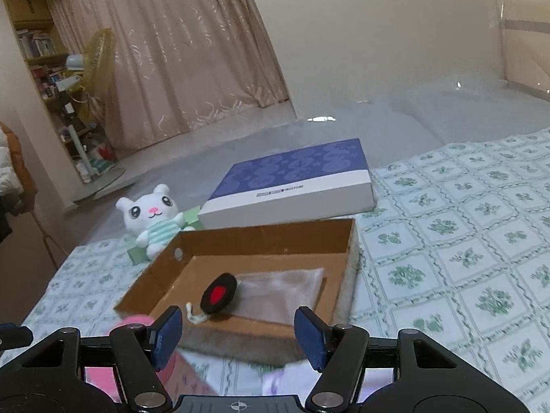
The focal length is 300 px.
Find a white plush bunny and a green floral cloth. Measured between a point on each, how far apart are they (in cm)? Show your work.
White plush bunny: pixel (154, 218), depth ≈ 61.2 cm
Green floral cloth: pixel (462, 235), depth ≈ 37.6 cm
Difference in the image plane ≈ 52.1 cm
Depth difference = 61.2 - 37.6 = 23.6 cm
Straight-line distance = √(difference in the image plane² + depth difference²) = √(52.1² + 23.6²) = 57.2 cm
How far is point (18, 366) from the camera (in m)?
0.060
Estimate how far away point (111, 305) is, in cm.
57.4
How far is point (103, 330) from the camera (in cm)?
51.4
